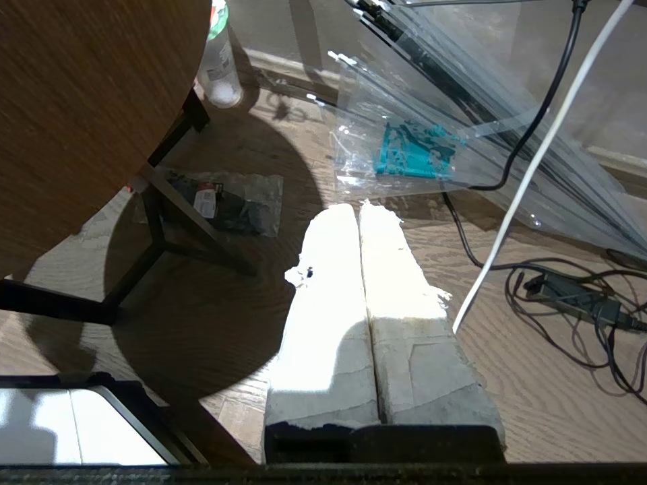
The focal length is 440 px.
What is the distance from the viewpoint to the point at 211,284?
26.65 inches

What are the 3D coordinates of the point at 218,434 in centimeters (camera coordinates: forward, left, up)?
(62.7, 15.5, -28.2)

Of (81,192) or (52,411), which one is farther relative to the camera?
(52,411)

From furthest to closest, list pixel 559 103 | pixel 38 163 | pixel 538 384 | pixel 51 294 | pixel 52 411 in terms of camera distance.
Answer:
pixel 538 384 > pixel 559 103 > pixel 51 294 > pixel 52 411 > pixel 38 163

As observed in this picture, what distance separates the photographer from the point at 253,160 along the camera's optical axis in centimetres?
72.8

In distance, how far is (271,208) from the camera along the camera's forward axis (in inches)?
27.71

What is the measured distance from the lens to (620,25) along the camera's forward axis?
1.435ft

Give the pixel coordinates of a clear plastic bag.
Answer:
(425, 135)

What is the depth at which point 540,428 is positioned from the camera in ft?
2.05

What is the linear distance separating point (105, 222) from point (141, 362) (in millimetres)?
242

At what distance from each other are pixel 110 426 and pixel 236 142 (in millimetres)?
489

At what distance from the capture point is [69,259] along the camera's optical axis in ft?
2.31

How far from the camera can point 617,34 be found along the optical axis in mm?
449

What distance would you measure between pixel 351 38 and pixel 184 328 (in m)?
0.49

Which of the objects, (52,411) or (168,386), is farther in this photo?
(168,386)

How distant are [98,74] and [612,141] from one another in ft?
2.18

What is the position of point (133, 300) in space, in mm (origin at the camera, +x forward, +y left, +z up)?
(677, 302, -91)

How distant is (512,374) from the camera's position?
2.101 feet
